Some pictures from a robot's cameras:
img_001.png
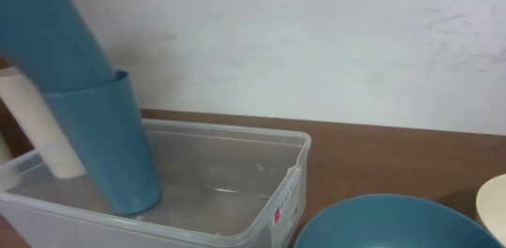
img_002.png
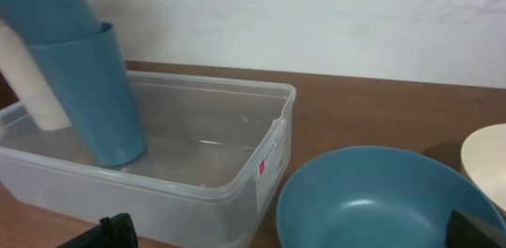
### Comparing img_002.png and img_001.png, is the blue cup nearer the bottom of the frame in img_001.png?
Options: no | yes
yes

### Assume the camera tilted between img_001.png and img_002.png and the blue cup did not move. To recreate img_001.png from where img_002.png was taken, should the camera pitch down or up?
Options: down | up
up

